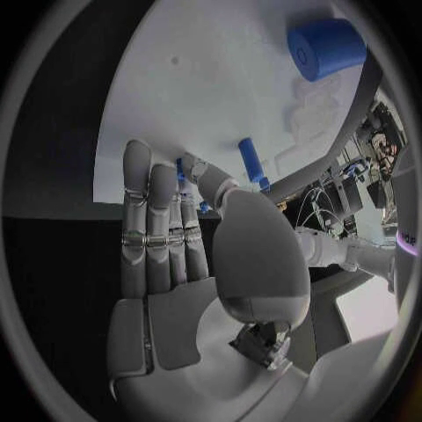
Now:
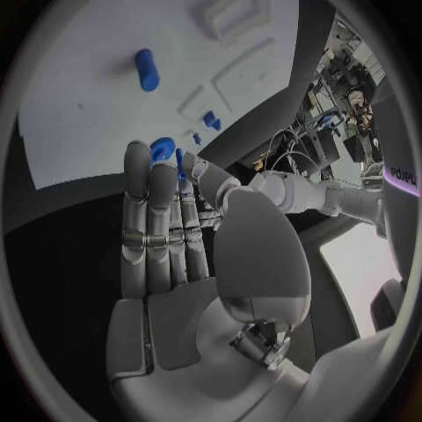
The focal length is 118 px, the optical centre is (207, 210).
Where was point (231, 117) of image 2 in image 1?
[277, 178]
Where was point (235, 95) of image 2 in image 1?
[287, 165]
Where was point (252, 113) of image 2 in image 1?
[293, 174]
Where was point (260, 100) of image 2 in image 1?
[303, 166]
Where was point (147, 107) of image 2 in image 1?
[224, 169]
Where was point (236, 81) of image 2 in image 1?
[292, 157]
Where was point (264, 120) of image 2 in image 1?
[300, 178]
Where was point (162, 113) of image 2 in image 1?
[231, 174]
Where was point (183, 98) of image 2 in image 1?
hidden
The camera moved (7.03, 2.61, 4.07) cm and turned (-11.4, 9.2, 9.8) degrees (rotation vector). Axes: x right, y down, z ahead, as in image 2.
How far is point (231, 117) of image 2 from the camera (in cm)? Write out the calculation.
Match in image 1: (277, 178)
Lens distortion: too large to triangulate
Depth ~ 25.6 cm
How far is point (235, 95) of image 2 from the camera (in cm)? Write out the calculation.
Match in image 1: (287, 165)
Lens distortion: too large to triangulate
Depth ~ 18.3 cm
